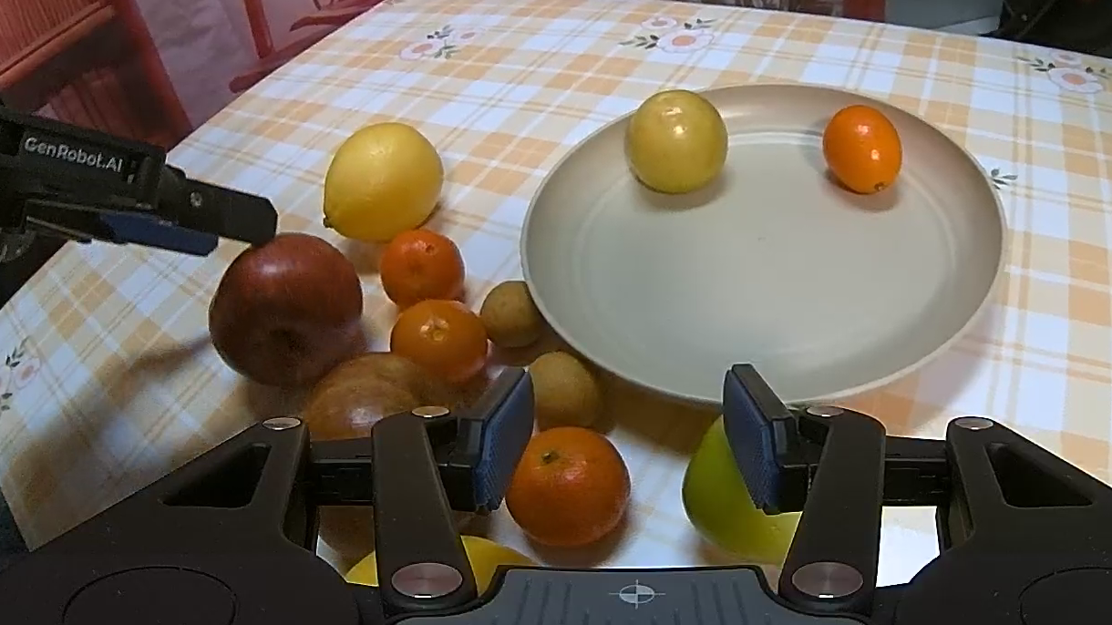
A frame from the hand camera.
[request] If the small orange fruit seen at (861, 148)'s image x-coordinate (increasing rightward) were mistakenly reported using the red apple's, would the value be too small or too large?
[reply] too small
[request] On a centred gripper, which side is a bumper pad against the red apple least needed, right or left?
[reply] right
[request] Scanning the picture right to left like Arabic text, which would you reach first, the yellow-green fruit seen at (676, 141) or the lemon?
[reply] the yellow-green fruit
[request] Which appears later when sweeping across the photo from left to right, the lemon or the small orange fruit seen at (861, 148)?
[reply] the small orange fruit
[request] First claim: the tangerine seen at (567, 485) is not nearer the camera than the small orange fruit seen at (861, 148). Second claim: the small orange fruit seen at (861, 148) is not nearer the camera than the tangerine seen at (567, 485). Which is accurate, the first claim or the second claim?
[reply] the second claim
[request] If the goal is to get the beige plate seen at (843, 314) farther from the photo's vertical midline, should I tap its left or right side?
[reply] left
